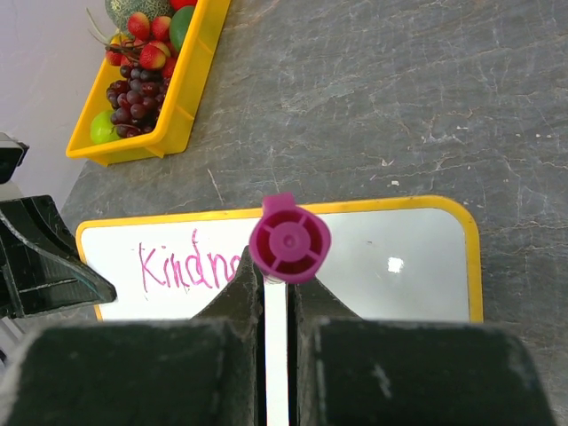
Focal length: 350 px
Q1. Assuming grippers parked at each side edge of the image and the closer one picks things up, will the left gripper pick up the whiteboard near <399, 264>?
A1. no

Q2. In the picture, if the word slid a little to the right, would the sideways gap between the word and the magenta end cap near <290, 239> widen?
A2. no

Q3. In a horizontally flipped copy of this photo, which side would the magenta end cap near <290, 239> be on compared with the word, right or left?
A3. left

